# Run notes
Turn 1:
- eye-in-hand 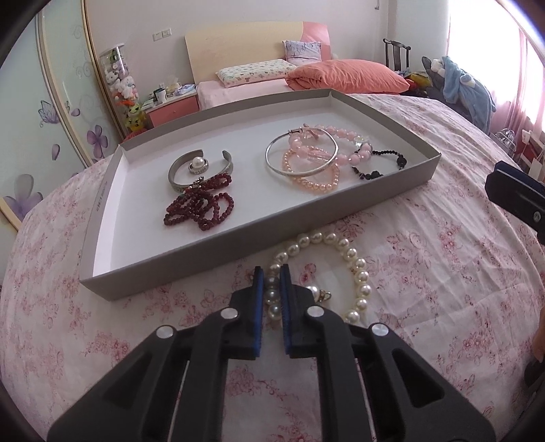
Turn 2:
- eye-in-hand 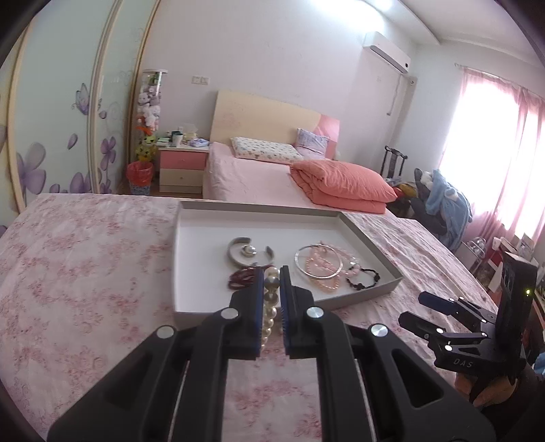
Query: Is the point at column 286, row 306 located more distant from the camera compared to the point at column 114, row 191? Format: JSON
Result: {"estimate": false}
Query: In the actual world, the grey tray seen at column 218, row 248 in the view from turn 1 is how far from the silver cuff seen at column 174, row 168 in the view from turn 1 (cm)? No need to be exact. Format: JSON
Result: {"estimate_cm": 13}
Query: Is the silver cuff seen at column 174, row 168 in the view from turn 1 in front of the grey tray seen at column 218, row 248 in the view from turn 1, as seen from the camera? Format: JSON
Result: {"estimate": false}
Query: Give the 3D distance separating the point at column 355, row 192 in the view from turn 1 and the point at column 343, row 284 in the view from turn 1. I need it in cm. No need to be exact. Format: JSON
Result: {"estimate_cm": 6}
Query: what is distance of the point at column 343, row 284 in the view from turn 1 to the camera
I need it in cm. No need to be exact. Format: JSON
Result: {"estimate_cm": 12}
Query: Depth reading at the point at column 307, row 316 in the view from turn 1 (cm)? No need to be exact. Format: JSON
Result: {"estimate_cm": 8}
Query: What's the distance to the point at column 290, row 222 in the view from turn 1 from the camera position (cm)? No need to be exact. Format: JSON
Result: {"estimate_cm": 13}
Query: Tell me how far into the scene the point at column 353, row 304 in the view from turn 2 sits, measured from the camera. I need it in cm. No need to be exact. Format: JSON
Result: {"estimate_cm": 26}
